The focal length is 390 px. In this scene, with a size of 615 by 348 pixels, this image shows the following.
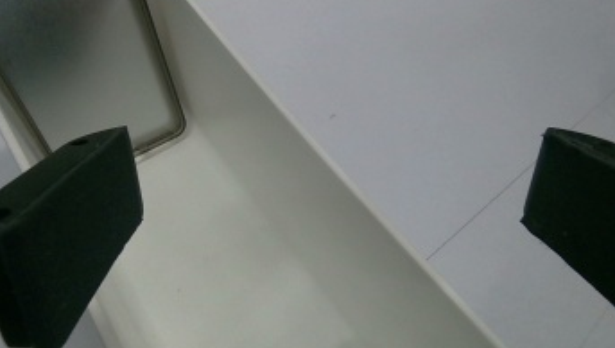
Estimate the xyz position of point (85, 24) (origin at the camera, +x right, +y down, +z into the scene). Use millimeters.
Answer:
(-115, -78, 200)

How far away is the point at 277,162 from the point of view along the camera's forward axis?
0.186 metres

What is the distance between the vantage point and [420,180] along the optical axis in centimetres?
27.2

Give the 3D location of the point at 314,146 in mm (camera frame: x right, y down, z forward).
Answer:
(3, -11, 153)

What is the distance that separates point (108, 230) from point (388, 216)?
19.9 cm

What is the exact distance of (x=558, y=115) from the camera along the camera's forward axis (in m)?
0.336

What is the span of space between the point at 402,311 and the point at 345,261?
3.4cm

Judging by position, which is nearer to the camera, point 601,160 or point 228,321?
point 601,160

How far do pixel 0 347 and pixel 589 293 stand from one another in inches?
12.94

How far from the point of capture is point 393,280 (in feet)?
0.496

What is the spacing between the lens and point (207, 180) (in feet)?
0.793

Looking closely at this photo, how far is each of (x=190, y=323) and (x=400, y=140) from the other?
0.615 feet

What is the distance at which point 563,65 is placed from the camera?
1.240 feet

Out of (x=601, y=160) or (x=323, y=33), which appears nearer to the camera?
(x=601, y=160)

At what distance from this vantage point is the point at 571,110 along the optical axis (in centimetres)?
34.3

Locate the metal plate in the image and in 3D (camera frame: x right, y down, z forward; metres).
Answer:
(72,58), at (-0.123, -0.061, 0.203)

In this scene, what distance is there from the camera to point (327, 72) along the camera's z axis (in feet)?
1.040
